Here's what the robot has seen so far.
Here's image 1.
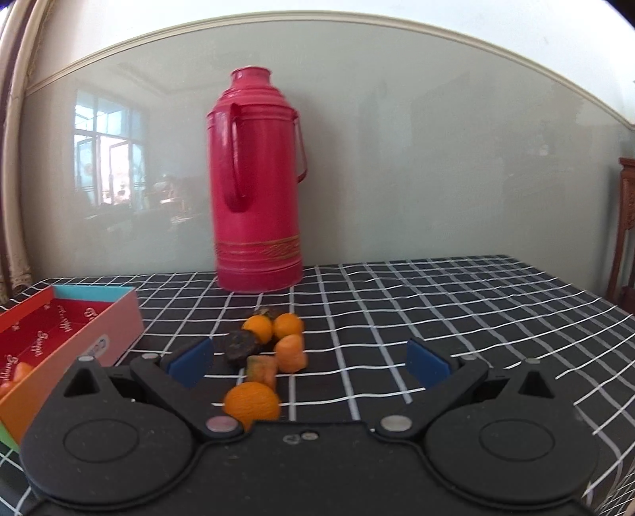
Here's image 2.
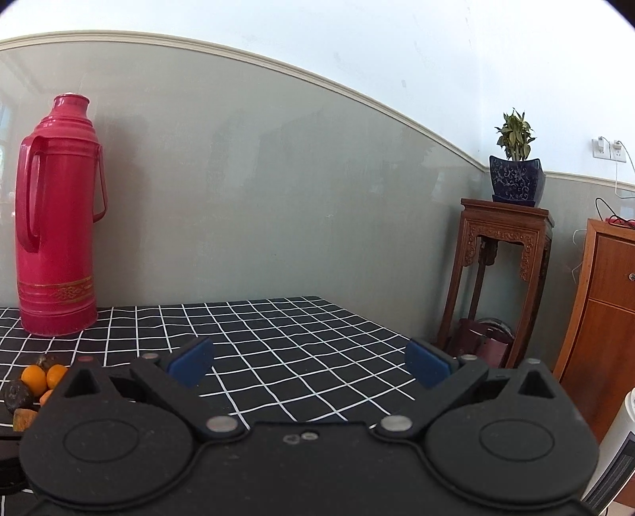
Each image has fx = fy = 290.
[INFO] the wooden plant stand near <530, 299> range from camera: 27.1 inches
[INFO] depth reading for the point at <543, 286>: 32.7 inches
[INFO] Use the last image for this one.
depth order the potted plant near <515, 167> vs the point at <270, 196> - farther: the potted plant near <515, 167>
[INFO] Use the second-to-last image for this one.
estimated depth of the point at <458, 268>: 19.9 inches
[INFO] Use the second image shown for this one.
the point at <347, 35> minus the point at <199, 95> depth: 6.4 inches
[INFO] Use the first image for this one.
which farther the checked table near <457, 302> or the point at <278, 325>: the checked table near <457, 302>
